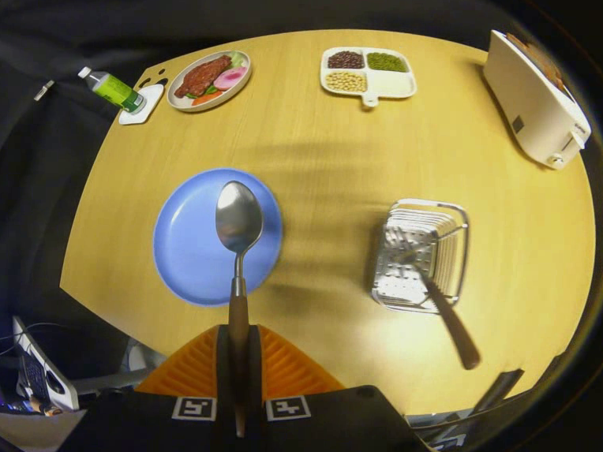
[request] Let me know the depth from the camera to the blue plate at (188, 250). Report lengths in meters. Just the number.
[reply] 0.339
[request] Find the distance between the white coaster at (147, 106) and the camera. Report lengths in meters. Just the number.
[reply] 0.481
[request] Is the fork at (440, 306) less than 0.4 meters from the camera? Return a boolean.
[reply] True
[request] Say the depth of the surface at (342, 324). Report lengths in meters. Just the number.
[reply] 0.275
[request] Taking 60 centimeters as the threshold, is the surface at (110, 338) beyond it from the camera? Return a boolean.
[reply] True
